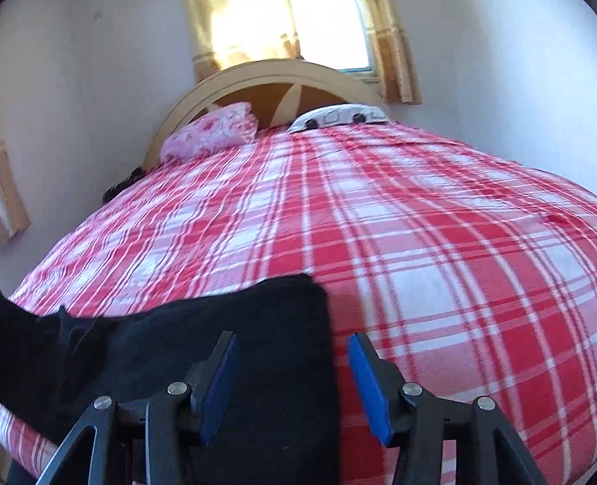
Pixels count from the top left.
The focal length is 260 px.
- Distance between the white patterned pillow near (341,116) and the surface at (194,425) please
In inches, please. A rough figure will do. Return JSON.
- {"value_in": 60}
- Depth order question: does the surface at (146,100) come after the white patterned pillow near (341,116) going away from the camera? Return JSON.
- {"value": true}
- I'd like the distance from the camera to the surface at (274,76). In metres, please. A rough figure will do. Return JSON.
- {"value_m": 1.52}
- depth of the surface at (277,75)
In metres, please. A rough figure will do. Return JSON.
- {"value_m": 1.52}
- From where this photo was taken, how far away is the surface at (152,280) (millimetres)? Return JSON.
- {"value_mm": 311}
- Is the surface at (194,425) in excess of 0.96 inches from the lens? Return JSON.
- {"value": true}
